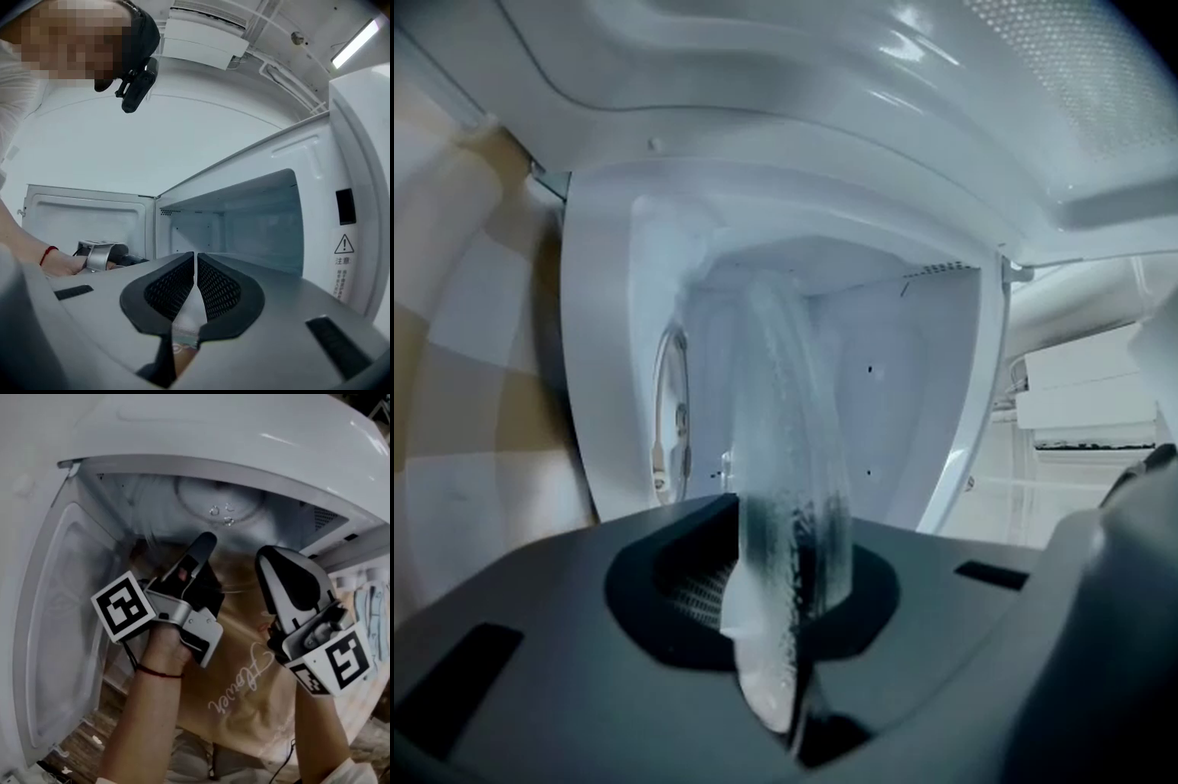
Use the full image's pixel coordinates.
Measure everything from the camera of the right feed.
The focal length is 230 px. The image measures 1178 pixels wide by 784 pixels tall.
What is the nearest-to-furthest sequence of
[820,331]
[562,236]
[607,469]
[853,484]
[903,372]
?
[562,236] < [607,469] < [903,372] < [853,484] < [820,331]

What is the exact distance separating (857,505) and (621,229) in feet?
0.982

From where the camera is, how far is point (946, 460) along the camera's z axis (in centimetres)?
13.9

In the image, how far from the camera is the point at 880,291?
7.78 inches

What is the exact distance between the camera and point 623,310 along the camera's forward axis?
0.067 meters

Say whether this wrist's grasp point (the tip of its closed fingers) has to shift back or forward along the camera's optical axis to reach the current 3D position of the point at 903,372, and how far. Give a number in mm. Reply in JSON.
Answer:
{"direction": "forward", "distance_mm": 78}

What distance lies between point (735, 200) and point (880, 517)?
0.827 feet

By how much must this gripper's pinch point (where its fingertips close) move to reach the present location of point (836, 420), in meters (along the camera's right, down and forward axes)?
(0.076, -0.015, 0.194)

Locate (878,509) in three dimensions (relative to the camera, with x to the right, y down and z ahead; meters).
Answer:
(0.091, 0.111, 0.206)

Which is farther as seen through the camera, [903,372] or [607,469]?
[903,372]

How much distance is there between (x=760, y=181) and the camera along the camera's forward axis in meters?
0.062

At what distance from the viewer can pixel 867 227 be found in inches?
3.45

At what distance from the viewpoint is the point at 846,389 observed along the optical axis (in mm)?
289

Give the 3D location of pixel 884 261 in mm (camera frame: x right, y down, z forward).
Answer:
(73, -93, 150)

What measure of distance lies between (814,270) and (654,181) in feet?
0.646

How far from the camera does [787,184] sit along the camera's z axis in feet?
0.212

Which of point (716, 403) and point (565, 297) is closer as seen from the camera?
point (565, 297)

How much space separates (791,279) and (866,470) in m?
0.242

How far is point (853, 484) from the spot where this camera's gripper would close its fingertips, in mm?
188

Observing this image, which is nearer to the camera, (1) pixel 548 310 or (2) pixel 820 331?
(1) pixel 548 310

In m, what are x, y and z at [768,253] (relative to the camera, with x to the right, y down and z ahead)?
(-0.013, -0.130, 0.197)

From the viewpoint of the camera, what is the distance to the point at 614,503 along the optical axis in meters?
0.084

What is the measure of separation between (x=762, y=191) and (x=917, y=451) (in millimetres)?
184

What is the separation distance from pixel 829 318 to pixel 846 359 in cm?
6.1

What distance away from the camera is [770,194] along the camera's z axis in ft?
0.221

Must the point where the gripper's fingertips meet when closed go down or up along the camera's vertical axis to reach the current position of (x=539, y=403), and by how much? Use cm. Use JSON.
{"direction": "up", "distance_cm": 4.7}

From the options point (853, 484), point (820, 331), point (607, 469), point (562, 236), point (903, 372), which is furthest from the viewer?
point (820, 331)
